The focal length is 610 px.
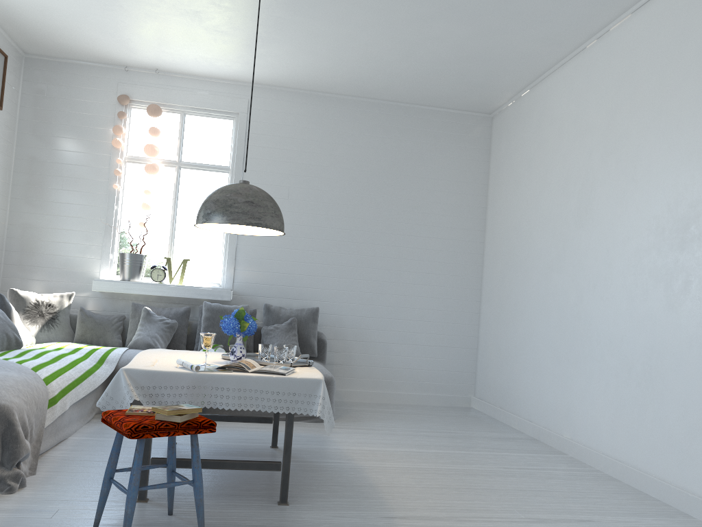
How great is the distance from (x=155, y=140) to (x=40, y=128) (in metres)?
1.24

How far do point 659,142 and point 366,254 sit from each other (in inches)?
145

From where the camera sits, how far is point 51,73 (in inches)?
271

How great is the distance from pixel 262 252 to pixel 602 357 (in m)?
3.95

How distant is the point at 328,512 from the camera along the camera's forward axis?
3.36m

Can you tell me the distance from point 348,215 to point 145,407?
15.5ft

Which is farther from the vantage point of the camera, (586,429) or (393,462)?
(586,429)

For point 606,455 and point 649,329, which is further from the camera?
point 606,455

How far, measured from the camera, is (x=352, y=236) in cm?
738

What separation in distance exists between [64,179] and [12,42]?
4.90ft

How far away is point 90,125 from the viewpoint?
692 centimetres

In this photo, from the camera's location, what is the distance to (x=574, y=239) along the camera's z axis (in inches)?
216

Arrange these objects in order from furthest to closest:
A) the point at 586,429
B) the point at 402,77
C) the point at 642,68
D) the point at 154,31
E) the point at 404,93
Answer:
the point at 404,93 > the point at 402,77 > the point at 154,31 > the point at 586,429 > the point at 642,68

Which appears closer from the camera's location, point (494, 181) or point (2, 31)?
point (2, 31)

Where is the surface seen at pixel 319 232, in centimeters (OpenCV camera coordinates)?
(-38, -51, 731)

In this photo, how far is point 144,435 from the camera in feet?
8.70

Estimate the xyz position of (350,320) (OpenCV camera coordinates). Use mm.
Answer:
(-4, 558, 7334)

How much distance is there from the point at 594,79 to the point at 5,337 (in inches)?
217

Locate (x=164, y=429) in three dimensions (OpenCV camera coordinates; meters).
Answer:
(-0.83, 0.69, 2.71)

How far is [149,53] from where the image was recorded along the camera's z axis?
6.53 m

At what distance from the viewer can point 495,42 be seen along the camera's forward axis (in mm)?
5649

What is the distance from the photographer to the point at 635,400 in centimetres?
445

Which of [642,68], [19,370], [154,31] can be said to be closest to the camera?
[19,370]
